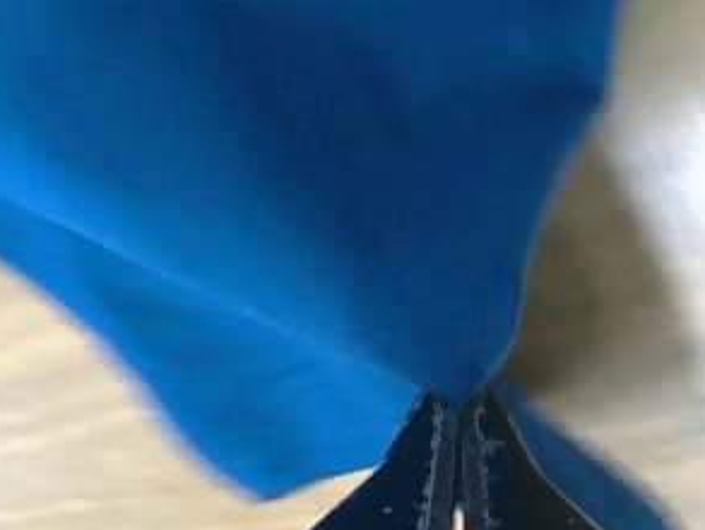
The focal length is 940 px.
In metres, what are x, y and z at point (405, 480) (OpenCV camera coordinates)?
(0.007, 0.027, 0.116)

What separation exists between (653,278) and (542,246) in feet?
0.080

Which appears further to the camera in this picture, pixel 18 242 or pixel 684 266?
pixel 18 242

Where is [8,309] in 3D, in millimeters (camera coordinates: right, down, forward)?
(-98, 14, 279)

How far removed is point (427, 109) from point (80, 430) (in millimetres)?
163

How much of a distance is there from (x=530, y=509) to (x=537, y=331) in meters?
0.114

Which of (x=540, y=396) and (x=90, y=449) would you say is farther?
(x=90, y=449)

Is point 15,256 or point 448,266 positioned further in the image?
point 15,256

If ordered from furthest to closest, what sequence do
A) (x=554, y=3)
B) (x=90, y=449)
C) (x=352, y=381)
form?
(x=90, y=449) > (x=352, y=381) > (x=554, y=3)

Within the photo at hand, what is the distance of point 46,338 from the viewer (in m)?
0.280

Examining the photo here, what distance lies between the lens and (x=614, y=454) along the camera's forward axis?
21.8 cm

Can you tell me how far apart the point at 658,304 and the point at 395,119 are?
6.8 cm

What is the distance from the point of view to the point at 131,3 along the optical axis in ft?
0.697

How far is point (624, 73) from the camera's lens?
0.176 meters

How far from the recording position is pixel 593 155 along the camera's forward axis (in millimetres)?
185

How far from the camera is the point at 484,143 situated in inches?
7.52

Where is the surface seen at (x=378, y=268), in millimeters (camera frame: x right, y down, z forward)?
(6, 1, 188)

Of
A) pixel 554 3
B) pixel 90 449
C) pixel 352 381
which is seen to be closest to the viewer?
pixel 554 3

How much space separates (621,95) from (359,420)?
4.13 inches

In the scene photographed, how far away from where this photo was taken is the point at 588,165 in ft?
0.612

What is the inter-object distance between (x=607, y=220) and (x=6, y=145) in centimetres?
14.3

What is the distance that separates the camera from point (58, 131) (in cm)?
22.7

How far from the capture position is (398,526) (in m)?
0.100
